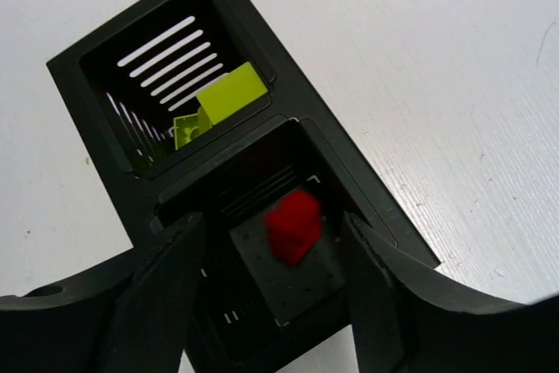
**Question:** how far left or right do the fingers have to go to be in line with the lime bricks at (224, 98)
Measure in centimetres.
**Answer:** left by 2.6 cm

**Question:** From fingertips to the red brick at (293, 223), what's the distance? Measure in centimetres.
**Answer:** about 11.0 cm

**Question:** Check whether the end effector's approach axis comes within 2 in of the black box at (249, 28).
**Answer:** yes

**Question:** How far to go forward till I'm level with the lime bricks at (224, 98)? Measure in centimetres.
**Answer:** about 6.8 cm

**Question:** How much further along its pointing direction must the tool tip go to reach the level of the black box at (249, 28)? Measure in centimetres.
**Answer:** about 9.5 cm

